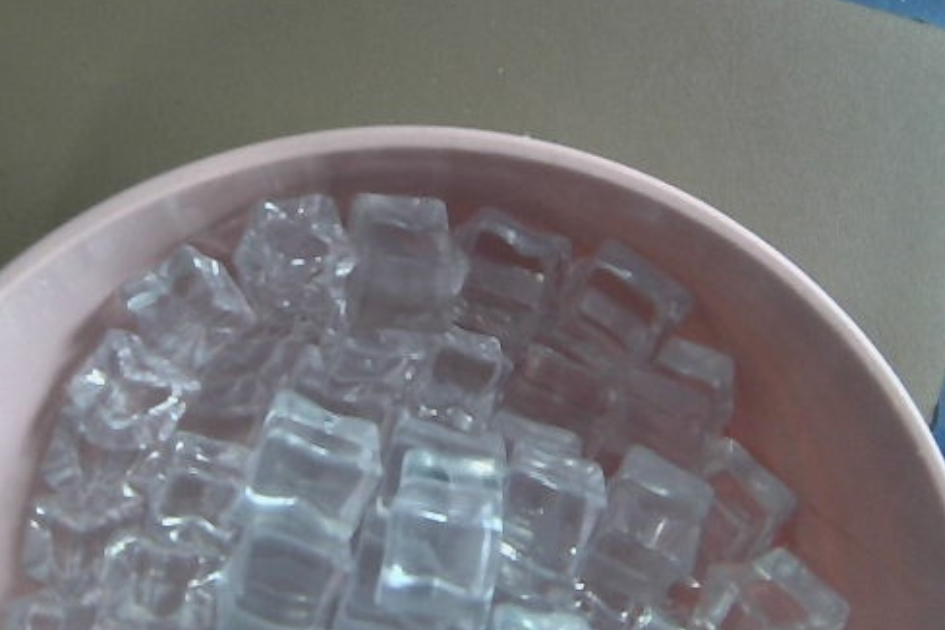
1. What's the depth to the ice at 441,545? Tell me briefly.
Somewhere near 0.186m.
2. I'm curious how wide the ice at 441,545 is. Tell me briefly.
0.023m, roughly.
3. What length does the ice at 441,545 have? Tell me briefly.
That's around 0.033m.
